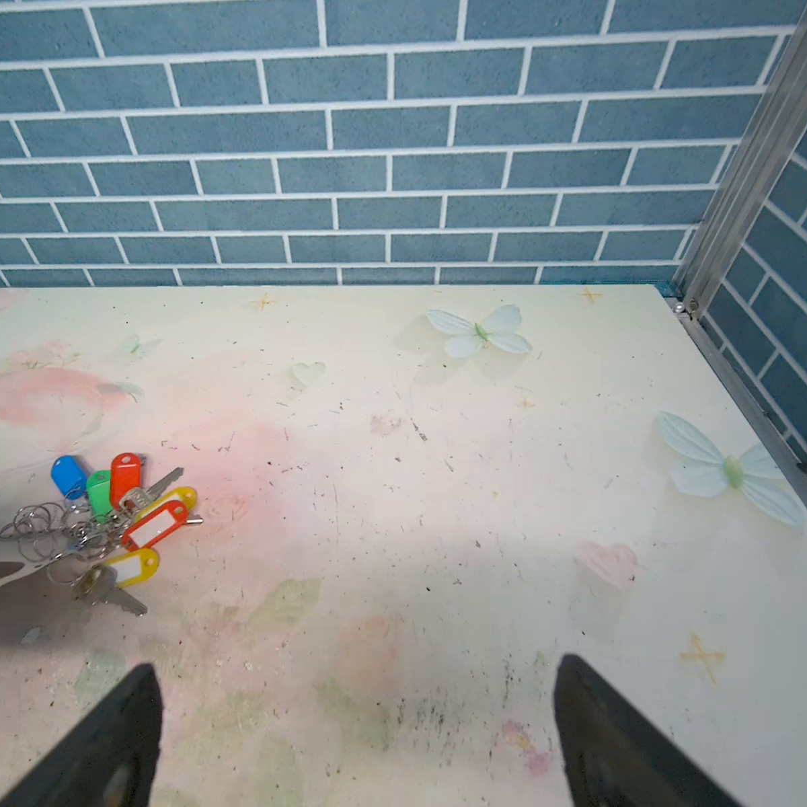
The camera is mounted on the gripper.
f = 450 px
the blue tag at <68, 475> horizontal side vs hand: left
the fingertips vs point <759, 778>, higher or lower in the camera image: higher
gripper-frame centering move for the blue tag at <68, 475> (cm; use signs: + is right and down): -22.4, 11.3
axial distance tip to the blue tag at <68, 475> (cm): 25.0
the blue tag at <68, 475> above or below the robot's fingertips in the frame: above
